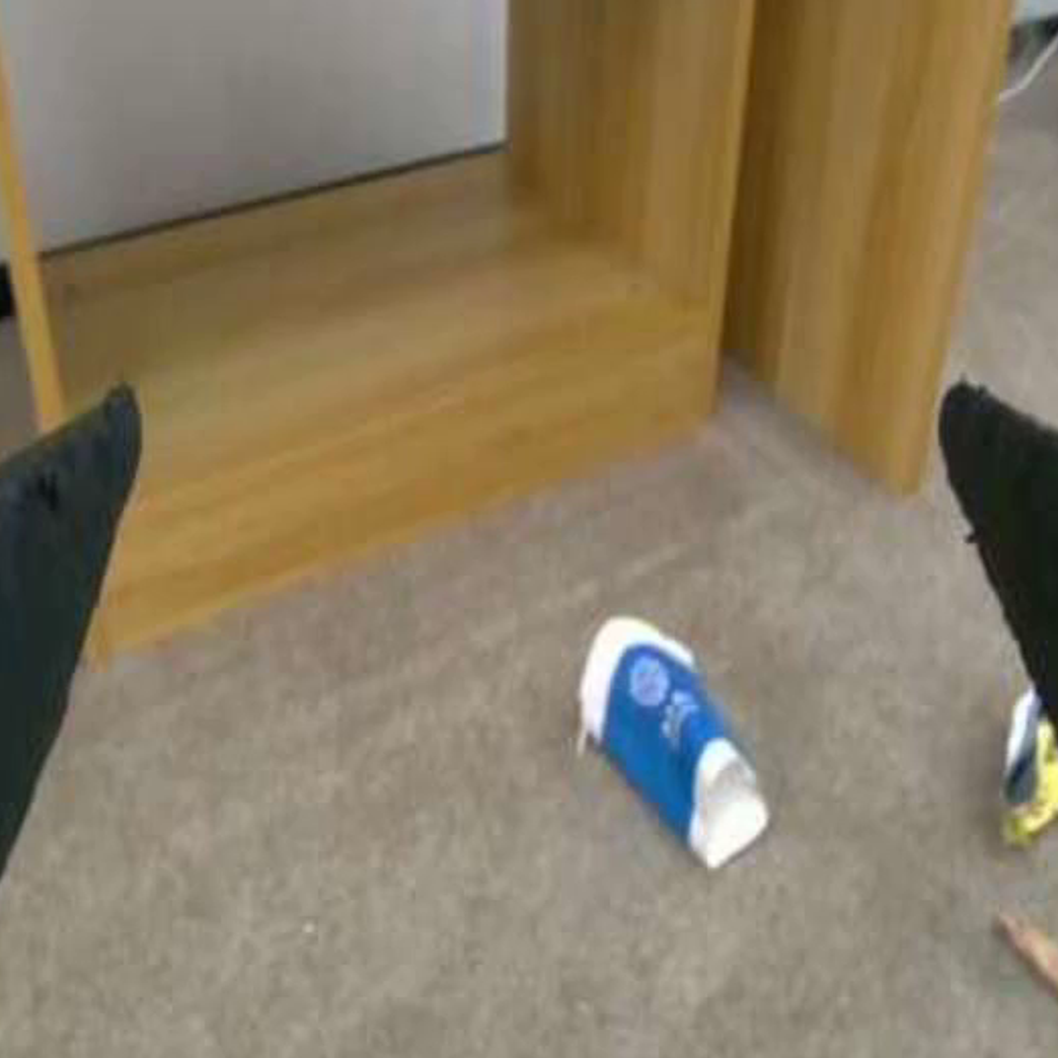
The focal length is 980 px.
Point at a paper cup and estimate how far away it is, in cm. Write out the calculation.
Pixel: (671, 734)
Edge pixels: (627, 785), (713, 699)
Size in pixels = √((713 - 627)² + (785 - 699)²) = 122 px
Actual size ≈ 7.1 cm
Distance = focal length × actual size / size in pixels = 980 × 7.1 / 122 = 57.0 cm
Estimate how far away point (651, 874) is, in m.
0.580
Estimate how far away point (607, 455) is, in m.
0.871
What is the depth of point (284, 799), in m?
0.624
